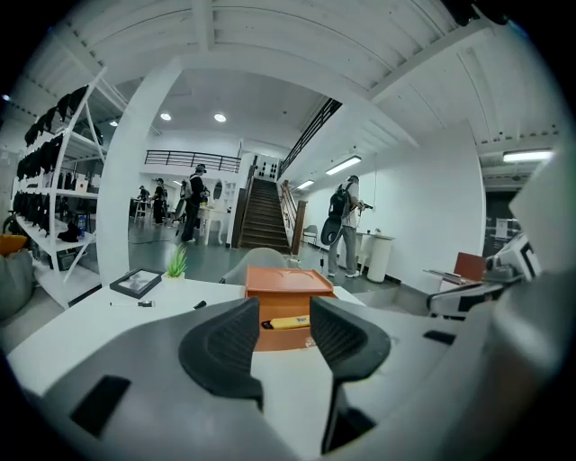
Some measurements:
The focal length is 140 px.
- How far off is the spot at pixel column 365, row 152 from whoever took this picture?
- 275.4 centimetres
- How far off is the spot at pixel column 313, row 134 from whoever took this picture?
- 301.1 centimetres
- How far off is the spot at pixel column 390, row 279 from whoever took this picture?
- 207.7 centimetres
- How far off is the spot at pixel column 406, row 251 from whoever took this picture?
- 188.0 centimetres
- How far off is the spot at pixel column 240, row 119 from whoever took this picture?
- 537.3 centimetres
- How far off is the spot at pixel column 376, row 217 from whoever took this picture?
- 260.0 centimetres
